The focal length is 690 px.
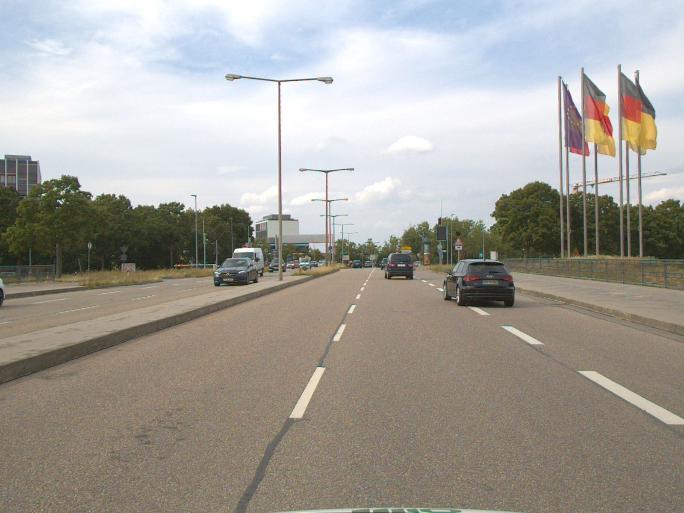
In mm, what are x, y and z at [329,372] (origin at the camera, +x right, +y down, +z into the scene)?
(-162, 1419, 8875)

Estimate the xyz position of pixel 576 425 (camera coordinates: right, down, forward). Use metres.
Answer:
(2.11, 1.45, 6.14)

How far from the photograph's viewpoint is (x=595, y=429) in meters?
5.95

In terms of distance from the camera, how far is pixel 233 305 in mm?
20405

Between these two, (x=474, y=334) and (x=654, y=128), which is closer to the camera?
(x=474, y=334)

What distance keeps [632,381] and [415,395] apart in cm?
292

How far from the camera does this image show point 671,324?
14.6 meters

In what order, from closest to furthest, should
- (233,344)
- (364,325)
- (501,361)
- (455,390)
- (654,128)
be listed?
(455,390)
(501,361)
(233,344)
(364,325)
(654,128)

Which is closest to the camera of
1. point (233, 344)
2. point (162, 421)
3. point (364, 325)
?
point (162, 421)

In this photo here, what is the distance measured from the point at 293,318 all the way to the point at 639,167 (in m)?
63.6

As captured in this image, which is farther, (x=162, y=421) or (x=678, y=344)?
(x=678, y=344)

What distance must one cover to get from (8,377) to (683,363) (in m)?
8.88

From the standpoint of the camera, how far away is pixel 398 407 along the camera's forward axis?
6891 mm

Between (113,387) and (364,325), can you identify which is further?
(364,325)

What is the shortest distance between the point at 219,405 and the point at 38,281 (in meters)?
40.3

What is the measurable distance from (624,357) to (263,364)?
548cm

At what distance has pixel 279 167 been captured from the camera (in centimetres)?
3642

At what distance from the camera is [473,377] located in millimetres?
8577

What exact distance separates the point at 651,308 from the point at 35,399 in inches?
585

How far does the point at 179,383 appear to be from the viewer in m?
8.08

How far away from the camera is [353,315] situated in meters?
17.6

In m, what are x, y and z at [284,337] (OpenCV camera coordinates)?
(-1.07, 1.42, 12.82)

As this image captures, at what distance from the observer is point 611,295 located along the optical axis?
22.6m
